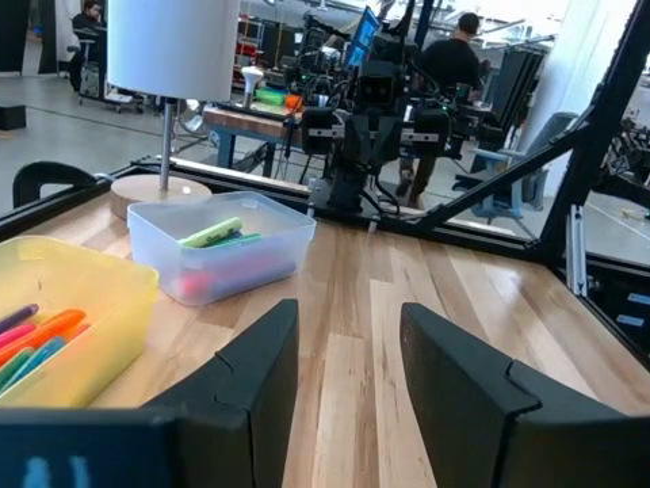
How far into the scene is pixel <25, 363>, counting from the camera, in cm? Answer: approx. 29.3 centimeters
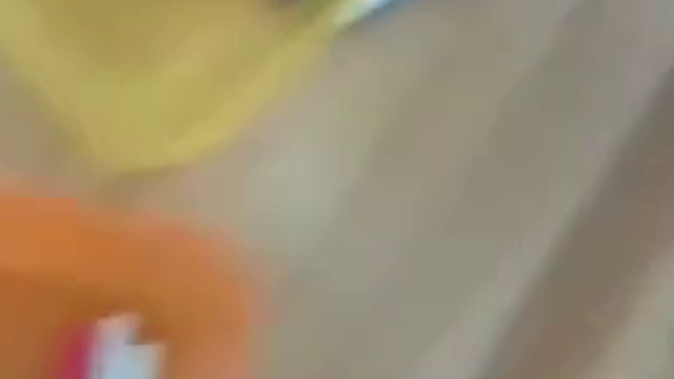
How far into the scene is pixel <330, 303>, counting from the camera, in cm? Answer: approx. 27.7 centimeters
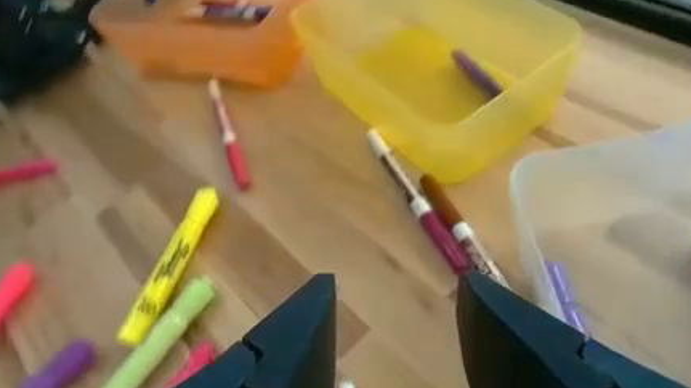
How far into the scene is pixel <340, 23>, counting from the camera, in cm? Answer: approx. 42.8 centimeters
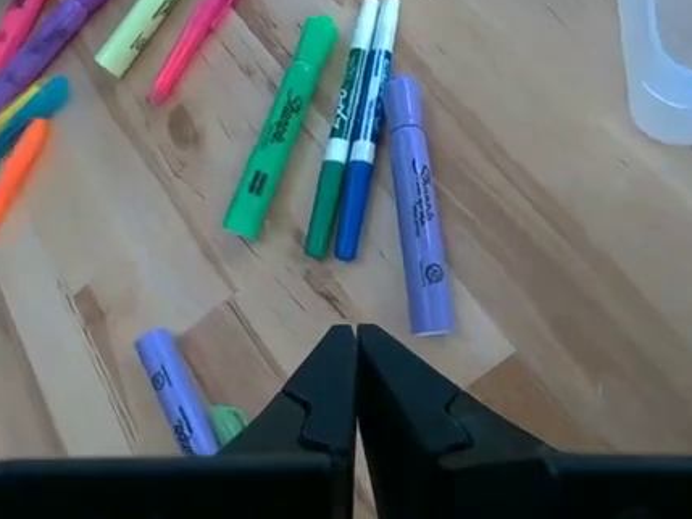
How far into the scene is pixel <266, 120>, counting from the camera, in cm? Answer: approx. 26.0 centimeters
